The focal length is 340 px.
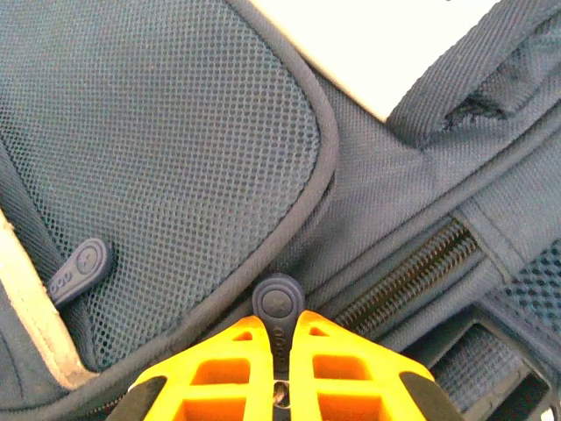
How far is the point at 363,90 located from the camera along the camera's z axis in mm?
93

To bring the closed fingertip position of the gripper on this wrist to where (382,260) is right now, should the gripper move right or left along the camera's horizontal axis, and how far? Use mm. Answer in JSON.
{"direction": "right", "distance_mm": 28}

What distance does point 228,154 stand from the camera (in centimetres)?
9.4

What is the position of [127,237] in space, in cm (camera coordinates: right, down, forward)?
(-4.3, 0.8, 9.9)

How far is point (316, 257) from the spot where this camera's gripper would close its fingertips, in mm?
23

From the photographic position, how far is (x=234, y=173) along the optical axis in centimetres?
9.2

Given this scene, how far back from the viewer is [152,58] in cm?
10.4

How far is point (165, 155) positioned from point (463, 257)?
0.086m

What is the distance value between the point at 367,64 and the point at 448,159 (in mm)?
34

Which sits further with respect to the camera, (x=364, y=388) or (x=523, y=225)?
(x=523, y=225)

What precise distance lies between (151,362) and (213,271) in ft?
0.100

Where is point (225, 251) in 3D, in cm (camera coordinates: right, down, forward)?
(-1.3, 1.1, 8.7)

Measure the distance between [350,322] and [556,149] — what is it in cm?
7.0

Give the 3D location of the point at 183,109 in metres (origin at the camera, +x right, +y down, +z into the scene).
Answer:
(-0.028, -0.029, 0.101)

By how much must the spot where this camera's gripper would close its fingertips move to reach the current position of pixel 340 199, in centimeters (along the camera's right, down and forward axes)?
(1.7, -3.7, 0.1)

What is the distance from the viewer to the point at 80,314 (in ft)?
0.324

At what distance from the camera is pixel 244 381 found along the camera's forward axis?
72 millimetres

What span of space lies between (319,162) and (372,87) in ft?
0.086

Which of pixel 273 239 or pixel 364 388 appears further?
pixel 273 239

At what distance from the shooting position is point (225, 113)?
0.097 m

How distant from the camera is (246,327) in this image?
83mm

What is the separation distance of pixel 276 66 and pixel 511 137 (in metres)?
0.064

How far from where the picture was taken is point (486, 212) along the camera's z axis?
0.088 meters
